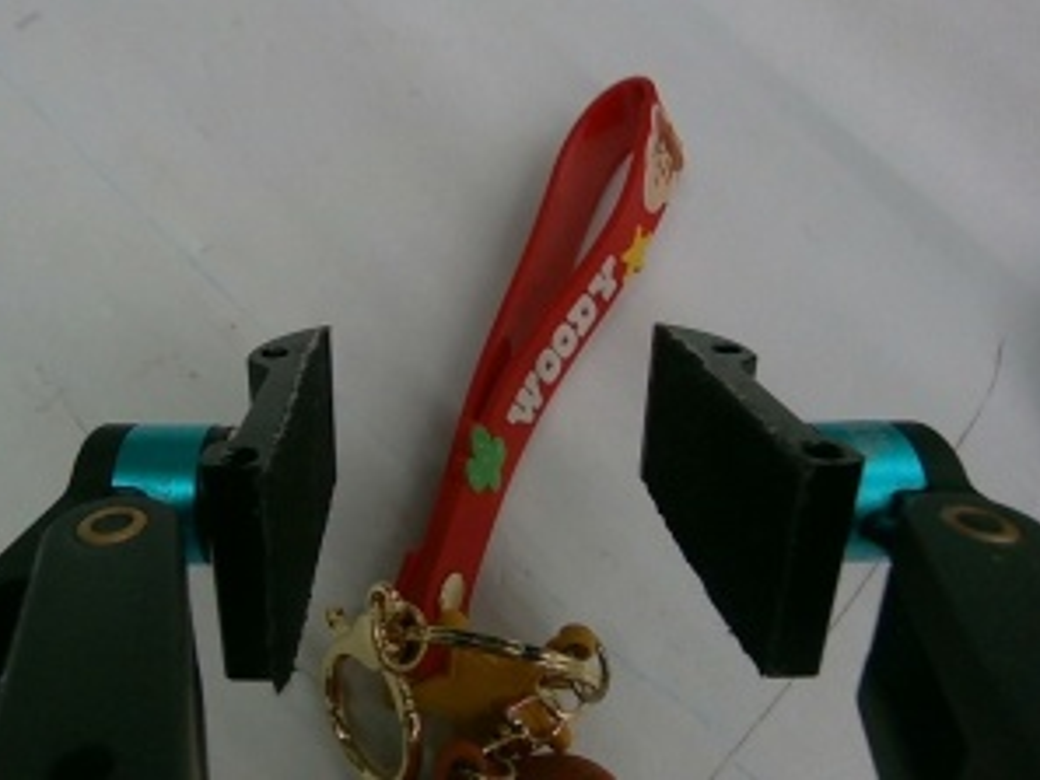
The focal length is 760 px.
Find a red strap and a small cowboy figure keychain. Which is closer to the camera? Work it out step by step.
Red strap: at (569, 281), depth ≈ 13.6 cm
Small cowboy figure keychain: at (502, 690), depth ≈ 11.1 cm
Compare the depths: 11.1 < 13.6
Closer: small cowboy figure keychain
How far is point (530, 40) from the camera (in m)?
0.16
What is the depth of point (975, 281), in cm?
14.9
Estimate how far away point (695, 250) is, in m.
0.15
